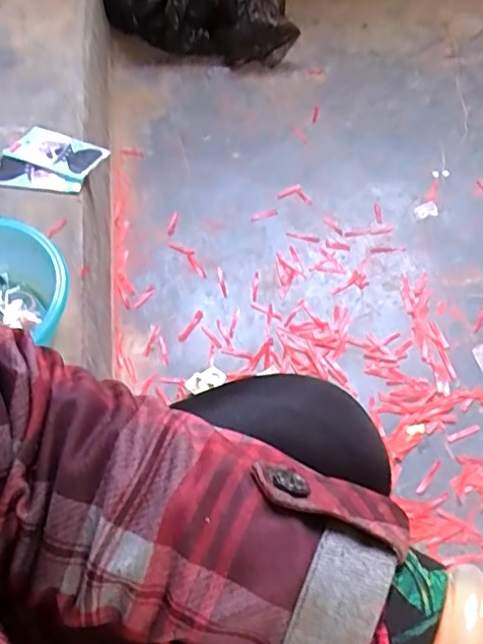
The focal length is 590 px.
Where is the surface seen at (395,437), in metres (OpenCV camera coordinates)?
(0.214, 0.161, 0.813)

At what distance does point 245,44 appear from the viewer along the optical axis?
4.027 ft

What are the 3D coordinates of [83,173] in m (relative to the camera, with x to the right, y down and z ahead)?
(-0.224, -0.209, 0.845)

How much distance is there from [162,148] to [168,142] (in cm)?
1.6

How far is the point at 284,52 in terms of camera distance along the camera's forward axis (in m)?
1.266

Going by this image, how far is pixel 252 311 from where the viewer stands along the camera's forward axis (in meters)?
0.948

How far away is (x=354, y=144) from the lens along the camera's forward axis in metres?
1.157

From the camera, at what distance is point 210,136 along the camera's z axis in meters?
1.163

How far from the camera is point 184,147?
1142mm

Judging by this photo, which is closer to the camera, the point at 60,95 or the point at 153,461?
the point at 153,461

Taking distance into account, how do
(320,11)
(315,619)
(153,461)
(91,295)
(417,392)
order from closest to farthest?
(315,619)
(153,461)
(91,295)
(417,392)
(320,11)

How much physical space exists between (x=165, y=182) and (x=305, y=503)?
94.4cm

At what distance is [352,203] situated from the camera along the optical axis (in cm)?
107.2

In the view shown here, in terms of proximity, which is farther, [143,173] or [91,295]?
[143,173]

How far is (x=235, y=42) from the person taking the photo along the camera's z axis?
1246mm

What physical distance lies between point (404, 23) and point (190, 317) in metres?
0.910

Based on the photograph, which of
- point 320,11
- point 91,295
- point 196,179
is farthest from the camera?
point 320,11

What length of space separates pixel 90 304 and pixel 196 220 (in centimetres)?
35.6

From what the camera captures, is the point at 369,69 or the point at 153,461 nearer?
the point at 153,461

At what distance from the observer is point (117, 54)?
1326 mm

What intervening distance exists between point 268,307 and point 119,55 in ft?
2.460

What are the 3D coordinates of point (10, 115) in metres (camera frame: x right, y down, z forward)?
(-0.375, -0.333, 0.971)

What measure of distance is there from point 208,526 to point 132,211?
0.917 meters
